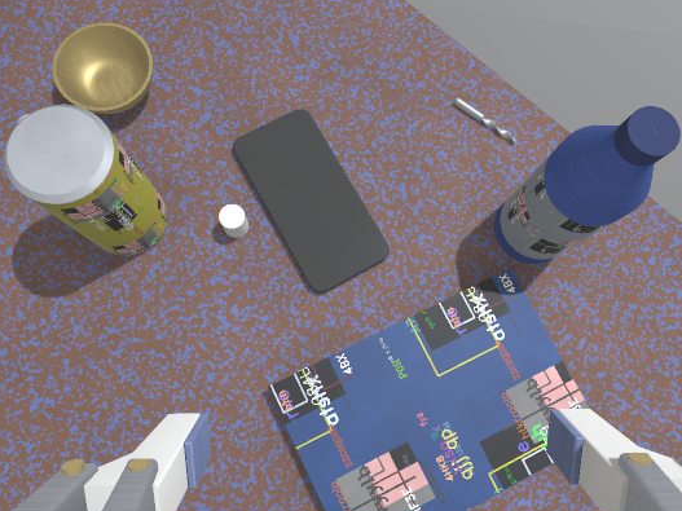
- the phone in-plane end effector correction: Left 0.036 meters; up 0.053 meters.
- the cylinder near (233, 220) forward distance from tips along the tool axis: 0.278 meters.
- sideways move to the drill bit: Right 0.114 meters.
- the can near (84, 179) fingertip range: 0.256 meters.
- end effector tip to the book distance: 0.260 meters.
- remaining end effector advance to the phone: 0.304 meters.
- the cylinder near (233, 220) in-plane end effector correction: Left 0.098 meters; up 0.039 meters.
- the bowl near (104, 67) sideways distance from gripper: Left 0.221 meters.
